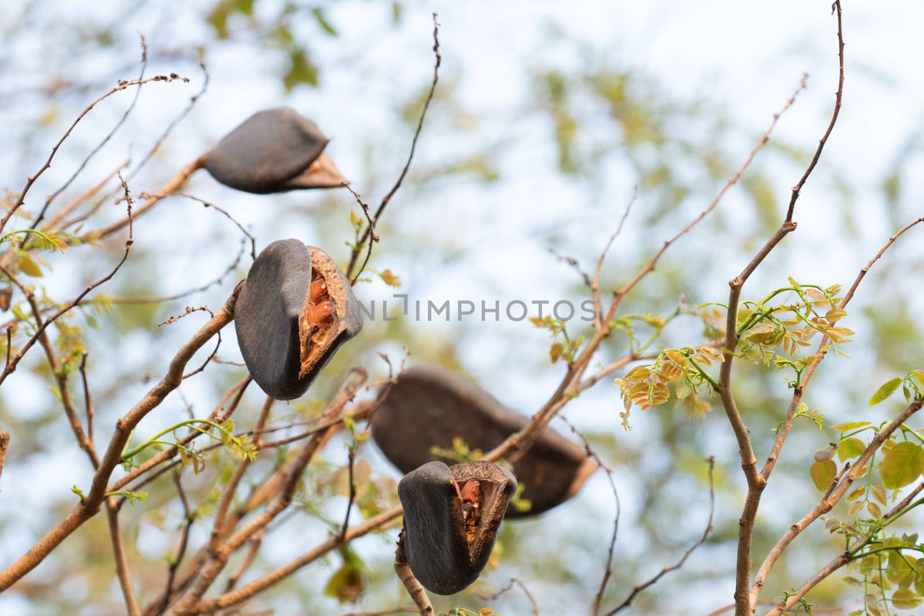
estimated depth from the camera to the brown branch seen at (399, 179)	58 cm
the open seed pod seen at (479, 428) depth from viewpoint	67 cm
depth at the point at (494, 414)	67 cm
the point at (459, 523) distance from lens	47 cm
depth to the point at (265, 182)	62 cm
